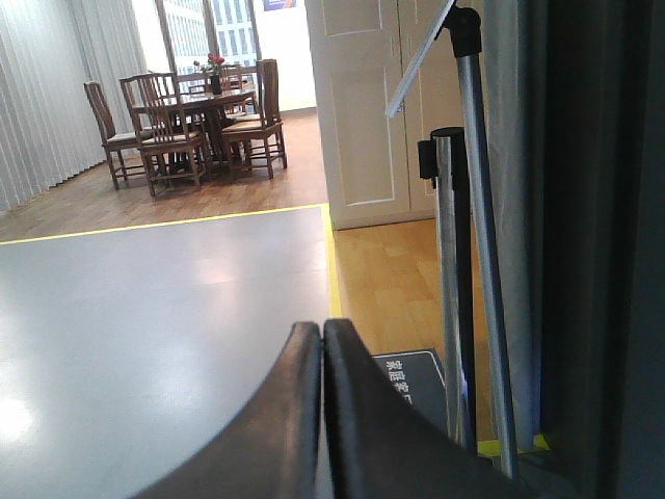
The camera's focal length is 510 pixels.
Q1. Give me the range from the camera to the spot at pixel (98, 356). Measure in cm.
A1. Around 199.5 cm.

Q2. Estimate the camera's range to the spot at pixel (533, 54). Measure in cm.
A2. Around 98.5 cm.

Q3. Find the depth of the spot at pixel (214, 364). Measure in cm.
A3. Around 182.7 cm.

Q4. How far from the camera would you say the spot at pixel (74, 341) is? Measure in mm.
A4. Around 2124 mm.

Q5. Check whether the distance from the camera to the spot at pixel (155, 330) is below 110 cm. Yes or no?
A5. No.

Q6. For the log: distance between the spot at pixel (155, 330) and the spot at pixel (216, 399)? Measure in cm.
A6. Around 59.9 cm.

